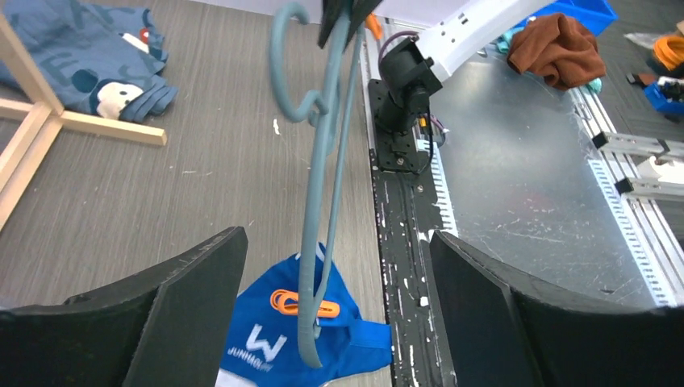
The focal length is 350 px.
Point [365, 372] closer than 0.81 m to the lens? yes
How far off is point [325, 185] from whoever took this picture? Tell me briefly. Roughly 0.533 m from the viewpoint.
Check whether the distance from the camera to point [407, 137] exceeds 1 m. no
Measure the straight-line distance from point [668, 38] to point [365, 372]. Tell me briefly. Around 3.855 m.
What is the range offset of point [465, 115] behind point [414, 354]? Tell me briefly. Roughly 0.243 m.
